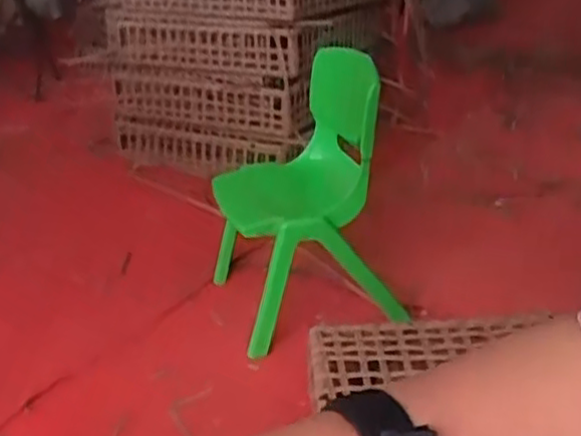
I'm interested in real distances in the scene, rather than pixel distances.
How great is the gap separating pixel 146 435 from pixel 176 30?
50.41 inches

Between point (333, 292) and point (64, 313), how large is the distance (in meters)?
0.599

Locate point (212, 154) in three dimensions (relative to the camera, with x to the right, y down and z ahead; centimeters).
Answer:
(-23.0, -18.7, 219.0)

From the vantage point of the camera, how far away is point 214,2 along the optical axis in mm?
2074

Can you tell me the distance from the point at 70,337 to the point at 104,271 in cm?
16.2

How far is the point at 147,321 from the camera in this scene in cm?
161.4

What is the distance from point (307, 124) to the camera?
2.077 meters

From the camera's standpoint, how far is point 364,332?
1286 mm

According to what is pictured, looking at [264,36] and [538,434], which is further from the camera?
[264,36]

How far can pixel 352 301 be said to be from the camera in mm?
1669

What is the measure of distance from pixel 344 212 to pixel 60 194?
2.943 feet

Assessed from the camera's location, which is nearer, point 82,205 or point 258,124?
point 82,205

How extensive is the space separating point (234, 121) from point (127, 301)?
71.0 cm

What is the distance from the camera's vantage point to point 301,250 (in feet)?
5.666

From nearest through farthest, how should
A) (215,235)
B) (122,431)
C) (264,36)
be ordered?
(122,431) < (215,235) < (264,36)

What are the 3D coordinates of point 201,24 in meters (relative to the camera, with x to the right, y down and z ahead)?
(-0.253, -0.547, 2.112)

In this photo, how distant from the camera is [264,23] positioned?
6.743 feet

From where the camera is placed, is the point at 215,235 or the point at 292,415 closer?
the point at 292,415

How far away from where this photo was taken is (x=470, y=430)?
0.284 metres

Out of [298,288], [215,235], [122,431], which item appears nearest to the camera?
[122,431]

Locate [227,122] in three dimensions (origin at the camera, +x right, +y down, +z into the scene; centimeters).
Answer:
(-18.3, -27.8, 215.7)

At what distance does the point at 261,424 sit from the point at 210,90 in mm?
1145

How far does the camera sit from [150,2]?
2129mm
